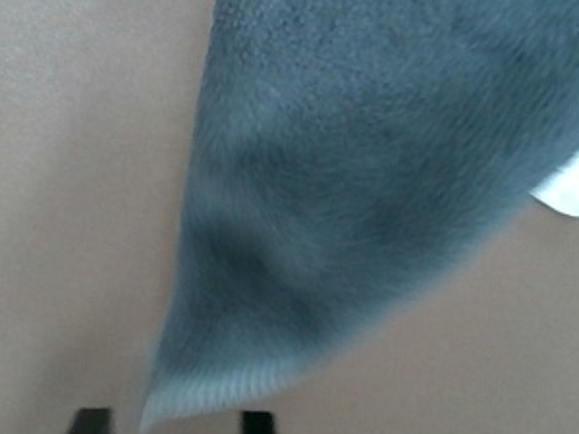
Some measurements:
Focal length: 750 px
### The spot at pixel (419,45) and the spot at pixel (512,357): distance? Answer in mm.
220 mm

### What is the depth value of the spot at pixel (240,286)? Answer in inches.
7.0 in

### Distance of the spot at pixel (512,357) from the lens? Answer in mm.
309 mm

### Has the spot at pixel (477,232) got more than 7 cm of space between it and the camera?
yes

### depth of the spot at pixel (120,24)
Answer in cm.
25.5 cm

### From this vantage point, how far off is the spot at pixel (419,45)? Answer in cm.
11.6 cm

